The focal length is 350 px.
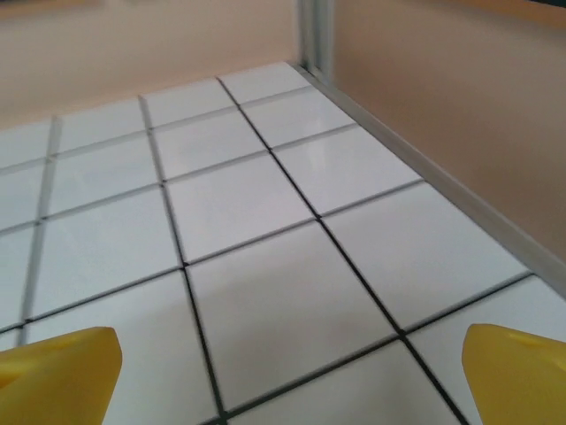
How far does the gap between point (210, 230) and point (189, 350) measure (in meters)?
0.09

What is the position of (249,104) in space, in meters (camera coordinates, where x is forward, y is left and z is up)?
(0.395, 0.037, 0.127)

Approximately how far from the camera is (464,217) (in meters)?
0.24

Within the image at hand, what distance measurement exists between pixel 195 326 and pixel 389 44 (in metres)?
0.34

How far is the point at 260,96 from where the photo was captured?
406 mm

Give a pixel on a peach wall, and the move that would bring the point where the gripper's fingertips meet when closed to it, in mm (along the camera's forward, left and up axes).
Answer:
[442,98], offset (213, -139, 138)

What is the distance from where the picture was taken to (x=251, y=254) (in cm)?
23.6

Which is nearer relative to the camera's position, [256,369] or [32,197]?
[256,369]

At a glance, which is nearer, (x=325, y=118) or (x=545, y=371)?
(x=545, y=371)

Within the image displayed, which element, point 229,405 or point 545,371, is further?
point 229,405

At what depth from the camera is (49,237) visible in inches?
10.43

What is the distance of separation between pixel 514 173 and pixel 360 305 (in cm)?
15.5

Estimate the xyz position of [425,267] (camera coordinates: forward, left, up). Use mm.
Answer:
(216, -89, -32)

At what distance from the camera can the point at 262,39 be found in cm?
49.0

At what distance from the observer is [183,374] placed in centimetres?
18.1

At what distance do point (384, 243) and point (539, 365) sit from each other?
166 millimetres

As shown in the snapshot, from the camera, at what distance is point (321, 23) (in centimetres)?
47.1

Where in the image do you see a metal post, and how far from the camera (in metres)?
[314, 36], 0.485 metres

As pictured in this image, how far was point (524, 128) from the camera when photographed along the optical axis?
0.803ft
